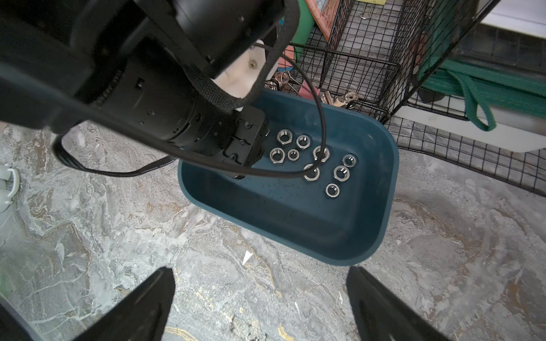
To grab the dark teal storage box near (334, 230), do I steer left or right?
(A) right (B) left
A

State the lateral offset of the silver nut near (277, 153) with respect to the gripper tips.
(A) left: 2.1 centimetres (B) right: 2.1 centimetres
B

What depth does the camera see the dark teal storage box at?
(A) 16.3 centimetres (B) 10.3 centimetres (C) 25.7 centimetres (D) 40.7 centimetres
C

